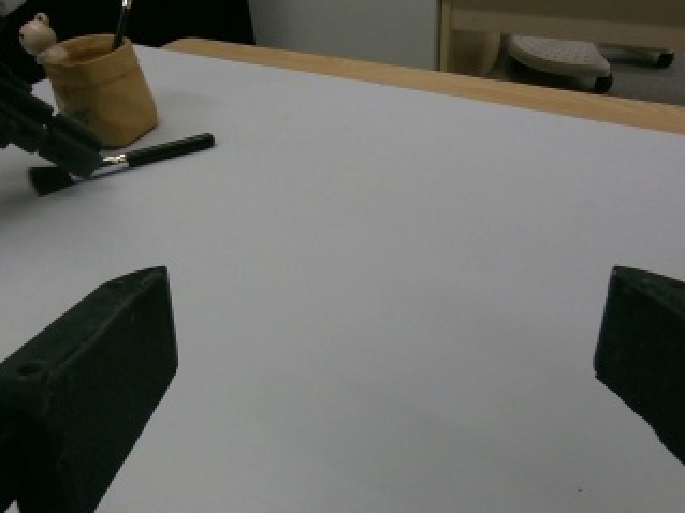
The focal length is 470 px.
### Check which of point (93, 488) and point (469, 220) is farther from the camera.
Point (469, 220).

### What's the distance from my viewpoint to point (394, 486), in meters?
About 0.184 m.

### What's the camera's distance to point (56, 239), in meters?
About 0.325 m.

